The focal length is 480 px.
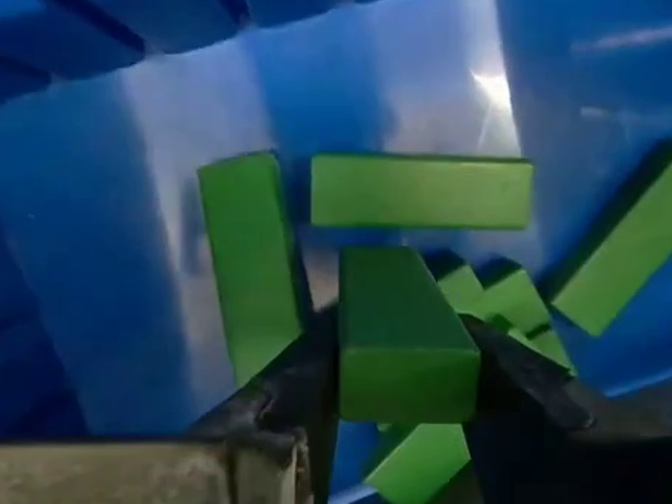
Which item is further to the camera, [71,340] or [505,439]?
[71,340]

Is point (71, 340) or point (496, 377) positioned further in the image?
point (71, 340)

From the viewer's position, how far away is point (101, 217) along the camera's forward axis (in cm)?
17.0

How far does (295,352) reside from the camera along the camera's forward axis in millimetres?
85

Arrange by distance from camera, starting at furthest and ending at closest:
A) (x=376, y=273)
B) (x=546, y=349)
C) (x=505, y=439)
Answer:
(x=546, y=349), (x=376, y=273), (x=505, y=439)

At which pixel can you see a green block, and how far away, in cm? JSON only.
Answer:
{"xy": [399, 334], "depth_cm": 8.6}

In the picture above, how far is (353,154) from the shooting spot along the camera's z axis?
15.2 cm

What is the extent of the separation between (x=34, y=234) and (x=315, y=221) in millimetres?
96

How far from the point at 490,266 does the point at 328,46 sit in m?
0.098

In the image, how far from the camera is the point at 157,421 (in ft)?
0.595

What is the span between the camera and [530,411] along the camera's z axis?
6.6 cm

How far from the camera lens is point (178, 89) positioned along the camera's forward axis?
165mm

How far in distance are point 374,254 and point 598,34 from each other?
0.117 m

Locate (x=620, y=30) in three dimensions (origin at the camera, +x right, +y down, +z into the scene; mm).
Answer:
(102, -79, 166)

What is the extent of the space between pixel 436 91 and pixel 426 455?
0.132m

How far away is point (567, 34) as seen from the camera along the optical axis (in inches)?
6.56

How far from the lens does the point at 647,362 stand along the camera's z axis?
18.9 centimetres

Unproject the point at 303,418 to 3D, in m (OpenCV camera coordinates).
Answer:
(-0.004, 0.022, 0.063)
